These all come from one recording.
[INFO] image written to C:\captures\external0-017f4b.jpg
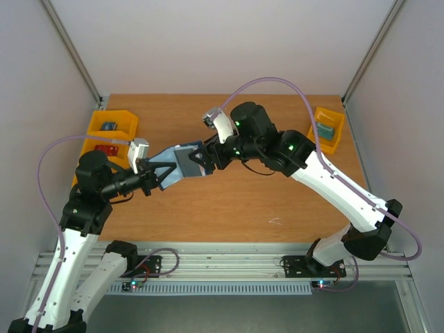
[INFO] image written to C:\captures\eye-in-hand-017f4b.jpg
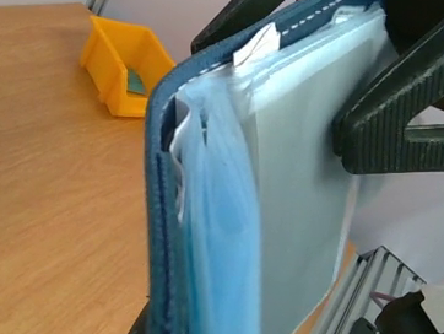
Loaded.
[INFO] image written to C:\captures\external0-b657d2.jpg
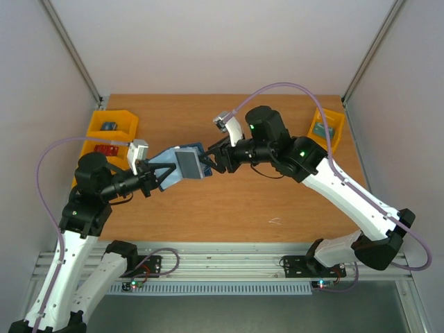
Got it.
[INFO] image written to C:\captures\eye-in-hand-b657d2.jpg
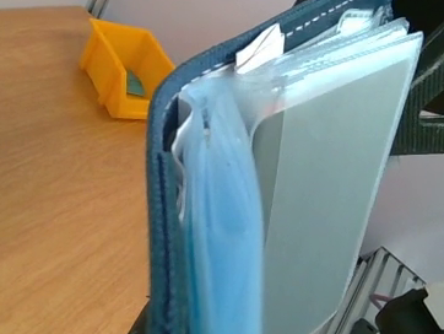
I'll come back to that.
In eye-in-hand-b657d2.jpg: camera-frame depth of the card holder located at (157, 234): 7.4 centimetres
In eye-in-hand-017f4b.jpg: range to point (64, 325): 44.5 centimetres
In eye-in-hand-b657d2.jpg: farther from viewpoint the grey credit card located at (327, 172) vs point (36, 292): point (36, 292)
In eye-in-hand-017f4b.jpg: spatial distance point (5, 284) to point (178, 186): 43.3 centimetres
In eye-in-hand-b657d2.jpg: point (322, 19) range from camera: 10.3 centimetres
